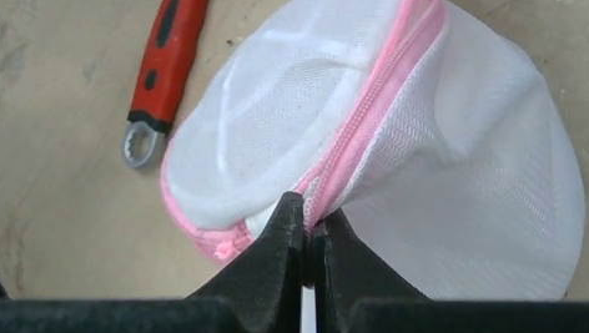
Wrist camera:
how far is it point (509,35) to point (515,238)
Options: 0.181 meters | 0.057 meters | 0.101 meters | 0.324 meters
0.101 meters
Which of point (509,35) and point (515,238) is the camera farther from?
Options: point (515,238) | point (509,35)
point (509,35)
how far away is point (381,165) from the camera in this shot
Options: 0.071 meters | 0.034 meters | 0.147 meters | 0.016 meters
0.147 meters
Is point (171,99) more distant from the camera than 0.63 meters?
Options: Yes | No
No
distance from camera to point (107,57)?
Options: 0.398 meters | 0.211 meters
0.398 meters
